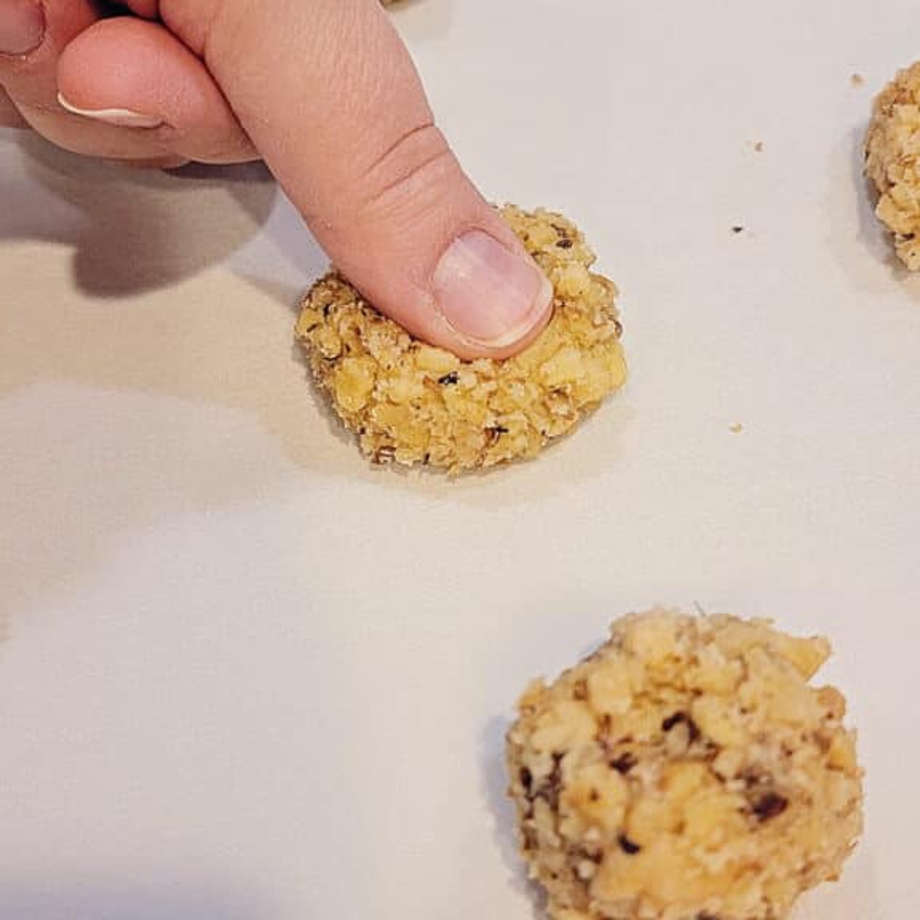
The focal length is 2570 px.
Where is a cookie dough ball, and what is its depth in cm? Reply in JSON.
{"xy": [483, 388], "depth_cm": 33.4}
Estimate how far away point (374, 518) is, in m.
0.338
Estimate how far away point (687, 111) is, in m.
0.385
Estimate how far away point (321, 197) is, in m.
0.316
